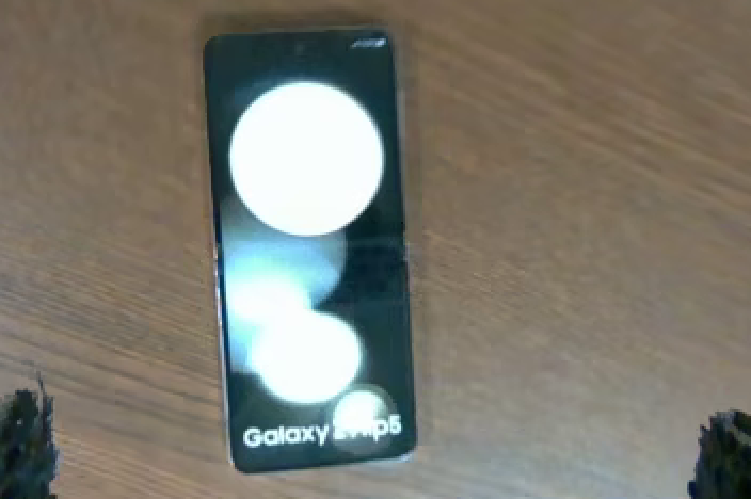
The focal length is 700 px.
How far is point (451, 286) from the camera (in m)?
0.277
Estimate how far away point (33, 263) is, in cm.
25.8
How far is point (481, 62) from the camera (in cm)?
27.7
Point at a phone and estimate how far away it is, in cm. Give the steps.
Pixel: (299, 84)
Edges: (298, 30), (324, 464)
Size in the image = √((324 - 298)² + (464 - 30)²) = 435 px
Physical size ≈ 16.8 cm
Depth = focal length · physical size / size in the image = 700 · 16.8 / 435 = 27.0 cm
